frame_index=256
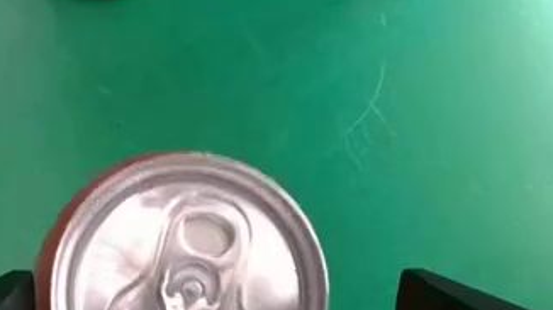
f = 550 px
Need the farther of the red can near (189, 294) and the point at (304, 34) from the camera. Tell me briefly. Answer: Probably the point at (304, 34).
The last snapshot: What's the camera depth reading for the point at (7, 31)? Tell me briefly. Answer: Looks like 0.230 m.
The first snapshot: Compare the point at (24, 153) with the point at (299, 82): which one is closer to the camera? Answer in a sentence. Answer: The point at (24, 153) is closest.
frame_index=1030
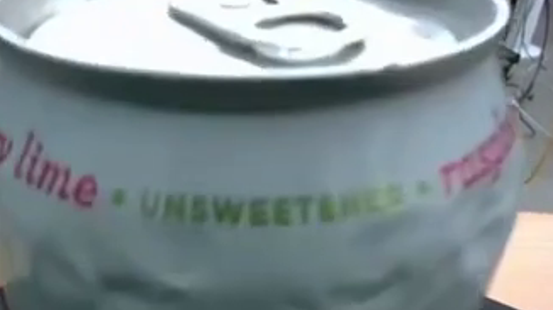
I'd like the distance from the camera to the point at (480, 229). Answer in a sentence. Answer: The point at (480, 229) sits about 0.060 m away.
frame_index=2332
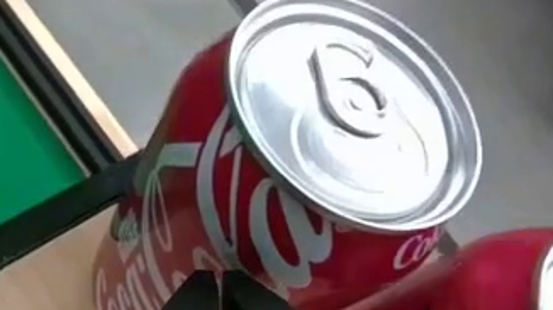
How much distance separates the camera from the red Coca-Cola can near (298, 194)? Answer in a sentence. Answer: The camera is 0.097 m from the red Coca-Cola can near (298, 194).
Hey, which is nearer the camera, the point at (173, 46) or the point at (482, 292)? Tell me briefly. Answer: the point at (482, 292)
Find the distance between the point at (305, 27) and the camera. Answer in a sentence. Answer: I'd say 0.119 m.
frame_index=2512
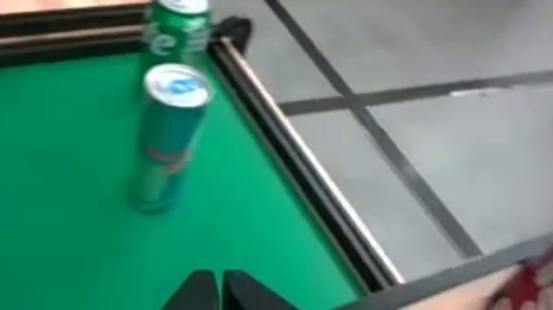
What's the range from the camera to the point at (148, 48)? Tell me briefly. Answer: Roughly 0.556 m.
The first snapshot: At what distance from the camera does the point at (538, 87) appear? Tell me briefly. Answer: About 0.295 m from the camera.
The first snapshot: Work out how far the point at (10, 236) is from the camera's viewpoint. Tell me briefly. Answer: Close to 0.207 m.
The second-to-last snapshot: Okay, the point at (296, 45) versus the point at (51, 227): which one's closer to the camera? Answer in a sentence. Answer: The point at (296, 45) is nearer the lens.
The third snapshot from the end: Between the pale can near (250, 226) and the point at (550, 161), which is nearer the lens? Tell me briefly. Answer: Looks like the pale can near (250, 226).
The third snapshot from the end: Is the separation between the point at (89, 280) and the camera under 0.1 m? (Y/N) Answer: Y.
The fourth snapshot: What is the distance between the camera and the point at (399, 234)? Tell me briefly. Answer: Estimated at 1.768 m.
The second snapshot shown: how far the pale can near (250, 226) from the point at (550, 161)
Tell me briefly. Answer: Looks like 2.642 m.
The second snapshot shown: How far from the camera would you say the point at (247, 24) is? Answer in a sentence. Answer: I'd say 0.066 m.
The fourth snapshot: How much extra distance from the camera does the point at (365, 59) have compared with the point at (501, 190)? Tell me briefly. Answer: Estimated 0.319 m.
